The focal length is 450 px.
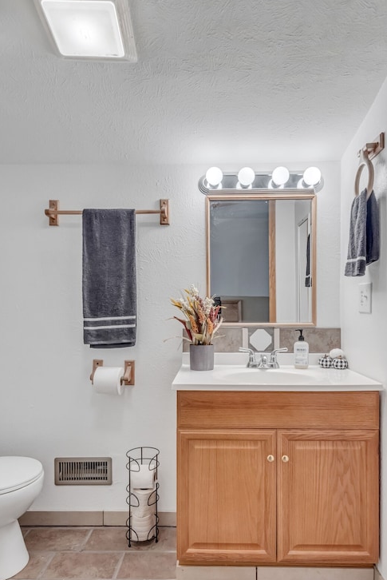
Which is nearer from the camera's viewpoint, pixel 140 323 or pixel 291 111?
pixel 291 111

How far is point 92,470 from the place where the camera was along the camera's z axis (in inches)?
102

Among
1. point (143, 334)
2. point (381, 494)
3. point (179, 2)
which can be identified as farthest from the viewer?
point (143, 334)

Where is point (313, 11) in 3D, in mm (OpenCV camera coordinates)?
(365, -838, 1400)

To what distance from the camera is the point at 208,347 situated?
2396 millimetres

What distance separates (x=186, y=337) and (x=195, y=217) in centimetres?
69

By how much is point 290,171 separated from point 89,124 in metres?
1.13

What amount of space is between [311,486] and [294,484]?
0.25 ft

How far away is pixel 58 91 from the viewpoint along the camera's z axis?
6.26 feet

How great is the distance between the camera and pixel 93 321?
8.22ft

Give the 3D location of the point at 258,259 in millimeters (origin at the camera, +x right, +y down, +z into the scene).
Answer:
(375, -173, 2590)

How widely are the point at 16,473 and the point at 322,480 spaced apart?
56.0 inches

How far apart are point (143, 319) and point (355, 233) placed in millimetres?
1265

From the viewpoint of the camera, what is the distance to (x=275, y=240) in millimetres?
2593

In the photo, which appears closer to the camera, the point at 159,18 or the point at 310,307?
the point at 159,18

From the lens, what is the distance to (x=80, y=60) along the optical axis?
5.33ft

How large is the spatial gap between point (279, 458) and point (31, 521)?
159cm

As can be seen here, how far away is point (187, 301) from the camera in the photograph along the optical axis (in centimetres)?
245

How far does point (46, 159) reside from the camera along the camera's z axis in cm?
263

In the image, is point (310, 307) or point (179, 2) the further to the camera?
point (310, 307)

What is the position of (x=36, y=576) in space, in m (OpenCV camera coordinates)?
(-0.72, 1.32, 2.06)

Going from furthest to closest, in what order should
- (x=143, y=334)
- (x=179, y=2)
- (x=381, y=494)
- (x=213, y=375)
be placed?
(x=143, y=334) → (x=213, y=375) → (x=381, y=494) → (x=179, y=2)

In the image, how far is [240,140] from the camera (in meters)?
2.36
